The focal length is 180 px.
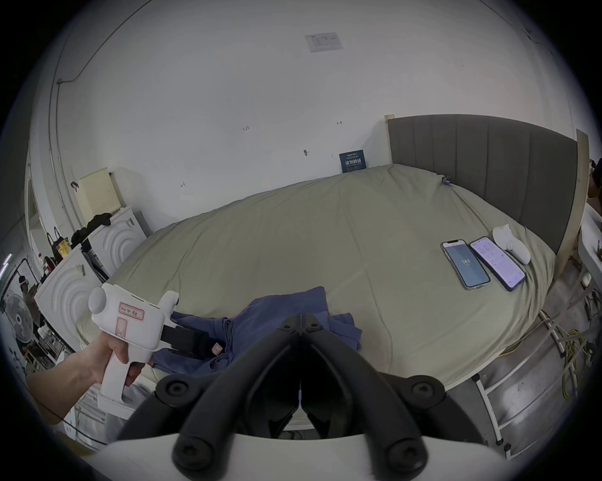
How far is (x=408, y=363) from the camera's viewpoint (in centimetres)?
18.6

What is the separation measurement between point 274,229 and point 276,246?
4.64 inches

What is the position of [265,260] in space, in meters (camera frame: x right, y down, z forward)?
(-0.096, 0.055, 0.478)

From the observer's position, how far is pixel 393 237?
16.50 inches

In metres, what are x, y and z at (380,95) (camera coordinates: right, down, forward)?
(0.545, -0.995, 0.887)

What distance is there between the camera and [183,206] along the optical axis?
1.278m

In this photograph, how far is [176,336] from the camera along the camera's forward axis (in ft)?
0.667

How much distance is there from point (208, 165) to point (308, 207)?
3.023 feet

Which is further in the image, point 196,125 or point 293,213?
point 196,125

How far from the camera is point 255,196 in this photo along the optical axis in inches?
44.38

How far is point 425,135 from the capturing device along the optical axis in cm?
60.5

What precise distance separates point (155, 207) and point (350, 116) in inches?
69.02

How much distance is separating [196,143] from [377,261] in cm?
136.2

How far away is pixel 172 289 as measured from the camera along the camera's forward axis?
465mm

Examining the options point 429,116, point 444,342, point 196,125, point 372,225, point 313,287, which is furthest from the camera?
point 196,125

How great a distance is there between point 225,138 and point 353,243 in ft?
3.734

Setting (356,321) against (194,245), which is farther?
(194,245)

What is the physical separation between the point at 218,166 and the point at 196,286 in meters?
1.000

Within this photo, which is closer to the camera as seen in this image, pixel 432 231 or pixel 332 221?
pixel 432 231

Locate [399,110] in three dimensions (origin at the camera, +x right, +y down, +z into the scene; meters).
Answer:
(0.704, -0.927, 0.932)

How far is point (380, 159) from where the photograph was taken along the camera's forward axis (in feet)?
3.711

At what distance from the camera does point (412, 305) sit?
0.261 metres

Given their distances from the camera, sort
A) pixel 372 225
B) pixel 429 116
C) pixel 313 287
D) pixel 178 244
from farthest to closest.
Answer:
pixel 178 244
pixel 429 116
pixel 372 225
pixel 313 287
